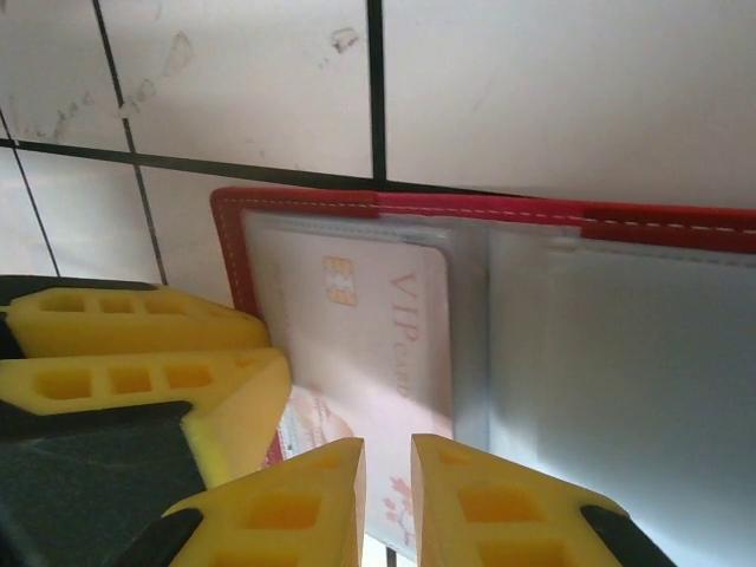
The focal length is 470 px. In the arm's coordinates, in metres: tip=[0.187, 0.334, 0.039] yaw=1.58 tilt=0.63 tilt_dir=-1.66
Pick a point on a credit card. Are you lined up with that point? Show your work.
Credit card: pixel (366, 331)
Spot straight below the gripper: (434, 412)
Gap right in the picture ≈ -0.019 m
Gap up in the picture ≈ 0.015 m
Picture right, in the arm's axes = (cos(yaw), sin(yaw)) = (cos(1.58), sin(1.58)) = (-0.009, 1.000)
Picture up, in the arm's axes = (-sin(yaw), cos(yaw)) = (-1.000, -0.009)
Move = gap right * picture right + gap up * picture up = -0.019 * (-0.009, 1.000) + 0.015 * (-1.000, -0.009) = (-0.015, -0.019) m
Target = tip + move = (0.187, 0.334) + (-0.015, -0.019) = (0.172, 0.315) m
Length of the move = sqrt((-0.015)^2 + (-0.019)^2) = 0.024 m
Lined up (within 0.02 m)? 0.024 >= 0.02, so no
